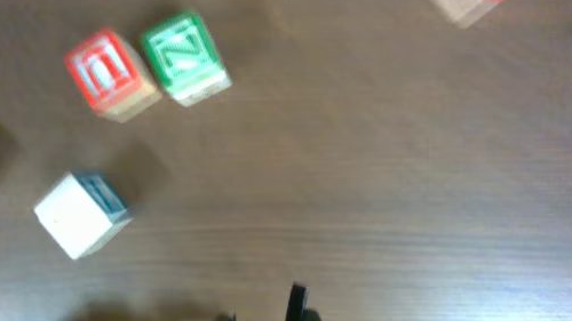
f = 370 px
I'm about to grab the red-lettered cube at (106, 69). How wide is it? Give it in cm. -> 3.4 cm
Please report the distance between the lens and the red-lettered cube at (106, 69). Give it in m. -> 0.186 m
